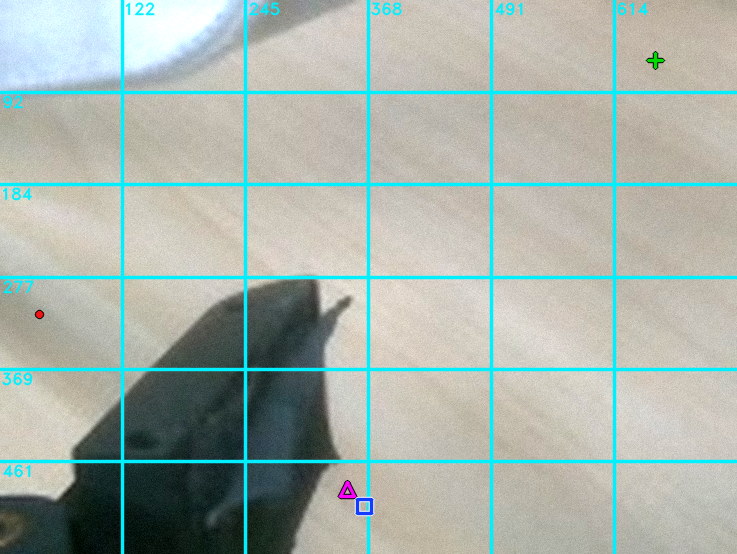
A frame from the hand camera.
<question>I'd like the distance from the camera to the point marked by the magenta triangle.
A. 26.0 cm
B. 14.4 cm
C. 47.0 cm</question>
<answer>B. 14.4 cm</answer>
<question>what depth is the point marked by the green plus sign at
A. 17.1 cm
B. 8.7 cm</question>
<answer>A. 17.1 cm</answer>
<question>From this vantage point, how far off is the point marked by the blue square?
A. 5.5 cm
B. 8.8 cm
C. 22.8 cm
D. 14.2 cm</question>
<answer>D. 14.2 cm</answer>
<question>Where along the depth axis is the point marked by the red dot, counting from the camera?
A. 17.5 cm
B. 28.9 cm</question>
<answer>A. 17.5 cm</answer>
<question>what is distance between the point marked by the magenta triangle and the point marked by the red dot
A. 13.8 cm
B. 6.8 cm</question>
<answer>B. 6.8 cm</answer>
